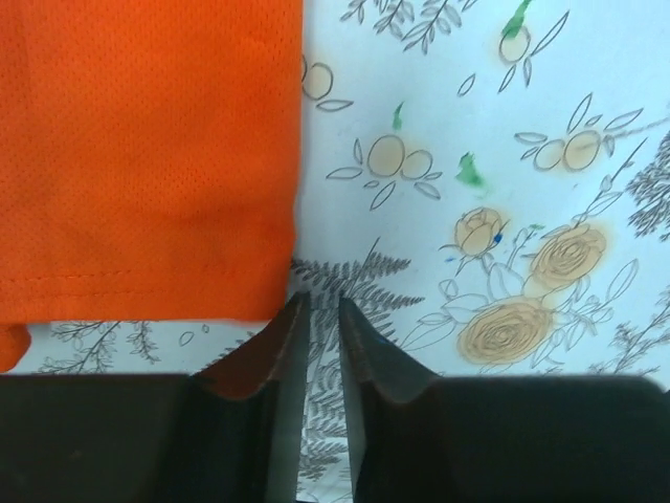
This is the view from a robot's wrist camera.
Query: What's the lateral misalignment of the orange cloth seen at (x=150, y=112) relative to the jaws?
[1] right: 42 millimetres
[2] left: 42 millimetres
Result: [2]
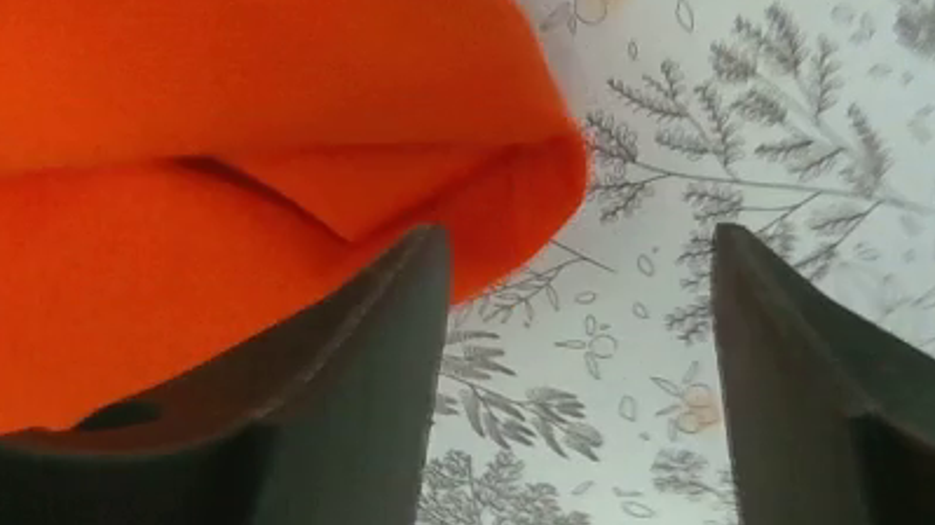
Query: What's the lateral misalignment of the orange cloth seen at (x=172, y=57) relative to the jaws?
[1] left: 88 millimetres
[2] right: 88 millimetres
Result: [1]
